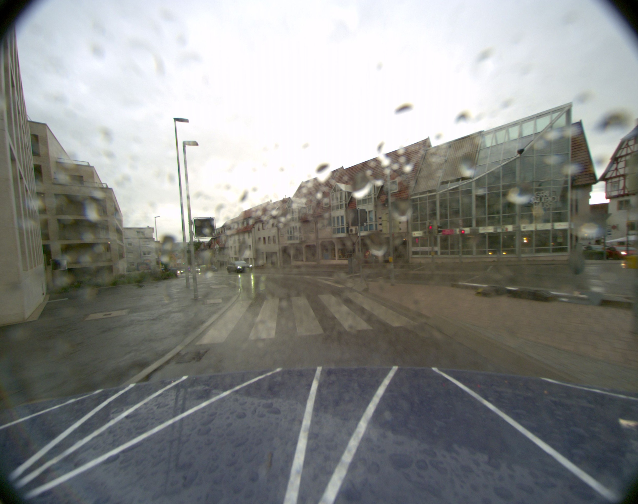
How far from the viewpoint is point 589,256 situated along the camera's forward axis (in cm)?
2257

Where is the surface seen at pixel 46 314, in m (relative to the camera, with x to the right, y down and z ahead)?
(-9.78, 2.15, 7.99)

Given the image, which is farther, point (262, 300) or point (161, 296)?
point (161, 296)

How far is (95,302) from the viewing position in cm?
1081

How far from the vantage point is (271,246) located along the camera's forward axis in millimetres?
41202

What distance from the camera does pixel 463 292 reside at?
771cm

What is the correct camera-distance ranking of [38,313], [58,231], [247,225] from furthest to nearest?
[247,225] → [58,231] → [38,313]

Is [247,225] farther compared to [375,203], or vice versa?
[247,225]

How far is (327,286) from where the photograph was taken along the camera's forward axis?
11.0 meters

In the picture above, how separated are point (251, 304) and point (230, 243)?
55.2 m

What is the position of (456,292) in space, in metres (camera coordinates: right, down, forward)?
(4.76, 1.34, 7.84)

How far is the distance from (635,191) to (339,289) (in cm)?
813

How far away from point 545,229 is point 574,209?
18.9ft

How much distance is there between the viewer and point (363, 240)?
28.5m

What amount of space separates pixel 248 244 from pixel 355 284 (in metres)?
43.1

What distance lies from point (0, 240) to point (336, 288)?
10.1 m

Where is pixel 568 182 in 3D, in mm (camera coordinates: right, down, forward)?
(18350, -5271, 16556)

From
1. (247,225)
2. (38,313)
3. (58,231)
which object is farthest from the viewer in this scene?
(247,225)

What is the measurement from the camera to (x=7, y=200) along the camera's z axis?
580cm

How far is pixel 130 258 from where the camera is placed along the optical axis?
5867cm

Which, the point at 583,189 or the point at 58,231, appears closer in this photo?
the point at 583,189

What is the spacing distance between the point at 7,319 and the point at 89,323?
178cm

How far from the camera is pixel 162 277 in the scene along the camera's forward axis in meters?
23.0
